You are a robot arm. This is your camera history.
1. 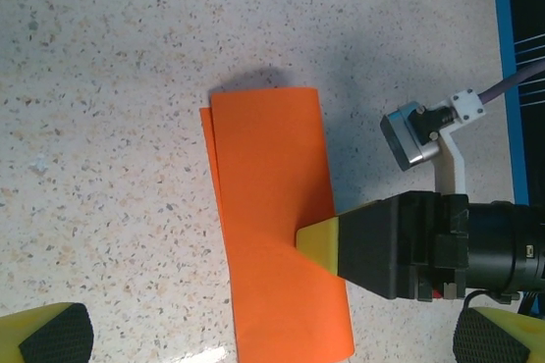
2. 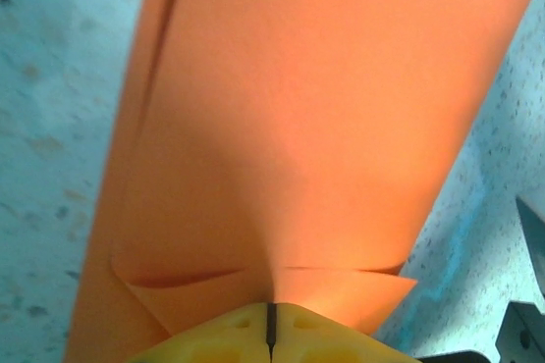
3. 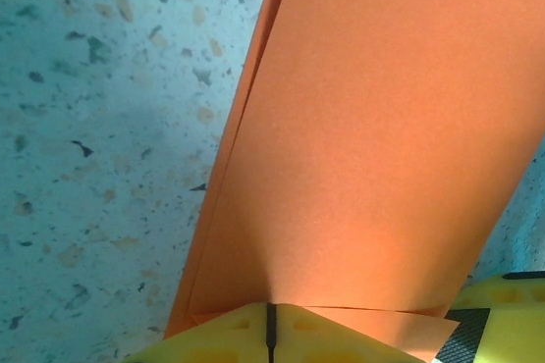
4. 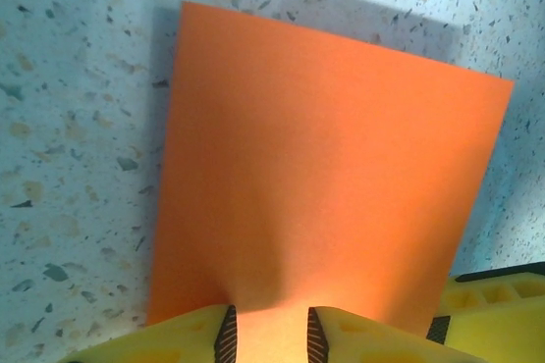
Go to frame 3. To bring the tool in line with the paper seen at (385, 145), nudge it right.
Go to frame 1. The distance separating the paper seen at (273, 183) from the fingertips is eighteen centimetres.
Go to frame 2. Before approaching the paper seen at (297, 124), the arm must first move zero centimetres right and five centimetres up.
